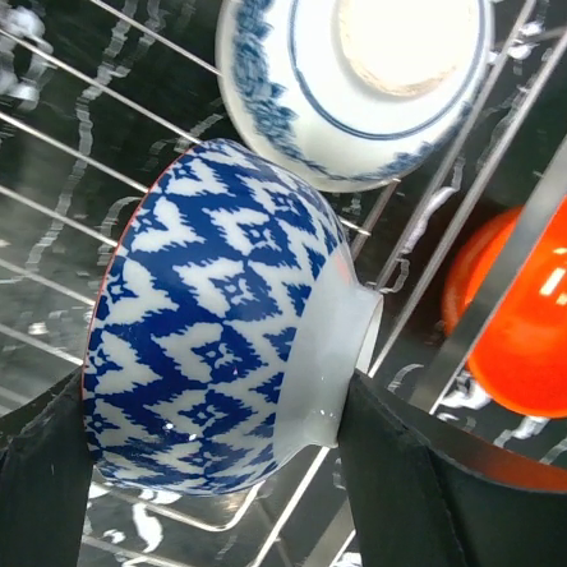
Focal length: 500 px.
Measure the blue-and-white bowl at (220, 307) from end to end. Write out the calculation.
True size: about 9.0 cm
Edges: (174, 490), (283, 172)
Apparent size = sqrt((283 - 174)^2 + (490 - 172)^2) = 336 px
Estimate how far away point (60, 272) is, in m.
0.261
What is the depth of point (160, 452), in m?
0.121
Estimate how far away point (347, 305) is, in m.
0.131
